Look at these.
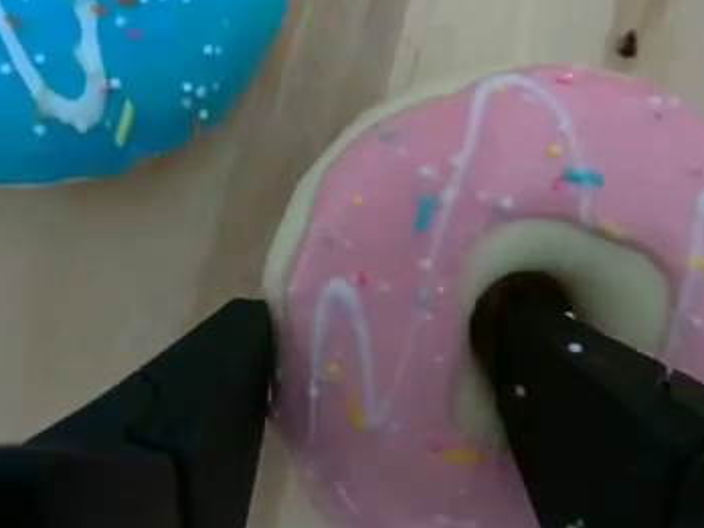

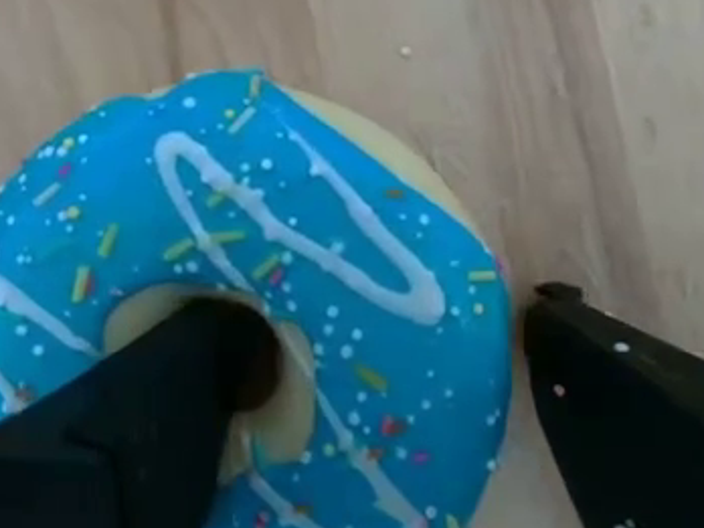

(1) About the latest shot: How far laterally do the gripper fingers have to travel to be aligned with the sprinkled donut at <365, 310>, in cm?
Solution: Left: 0.5 centimeters
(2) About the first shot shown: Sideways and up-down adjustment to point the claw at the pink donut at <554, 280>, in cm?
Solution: Right: 2.4 centimeters / up: 1.1 centimeters
